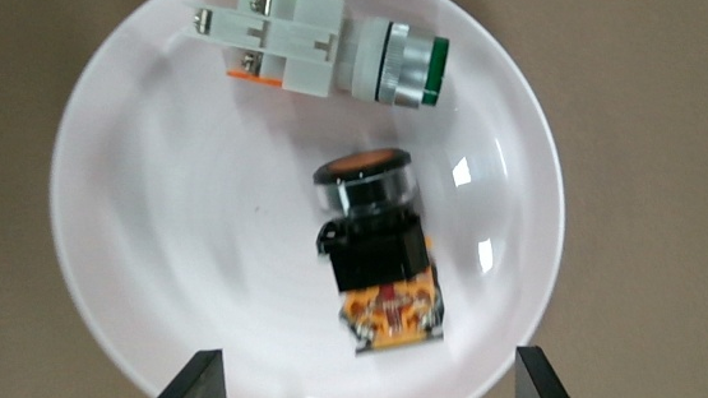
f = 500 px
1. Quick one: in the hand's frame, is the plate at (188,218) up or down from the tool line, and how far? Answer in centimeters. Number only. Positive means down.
-3.9
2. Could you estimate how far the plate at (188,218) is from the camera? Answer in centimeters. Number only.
19.4
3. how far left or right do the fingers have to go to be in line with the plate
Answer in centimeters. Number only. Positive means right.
-7.3
